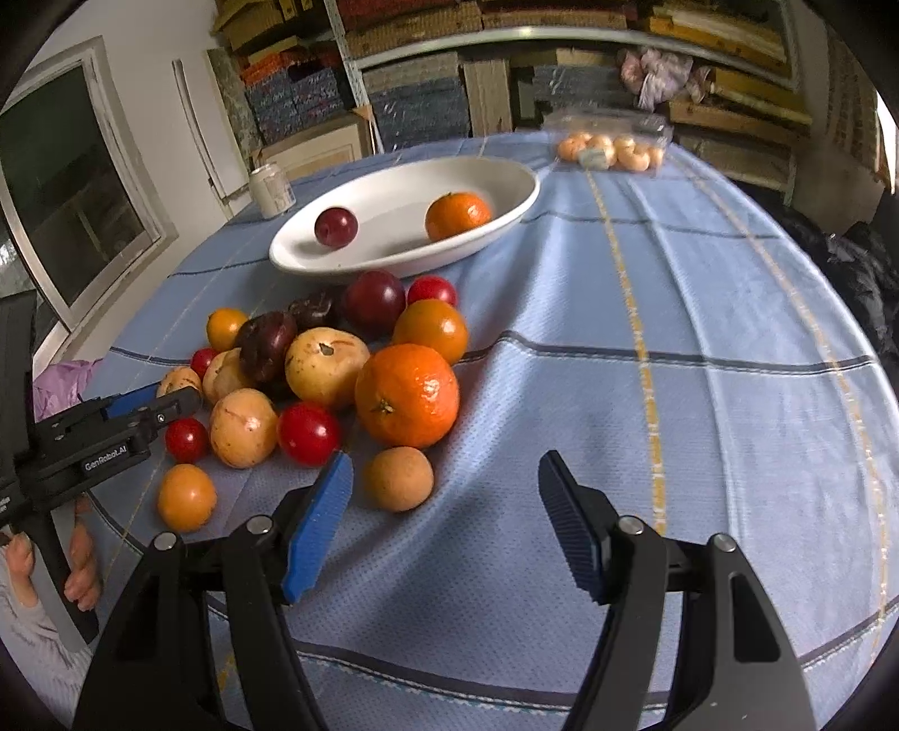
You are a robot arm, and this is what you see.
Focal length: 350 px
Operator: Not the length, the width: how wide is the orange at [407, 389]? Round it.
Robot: 4 cm
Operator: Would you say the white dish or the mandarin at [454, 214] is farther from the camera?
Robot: the white dish
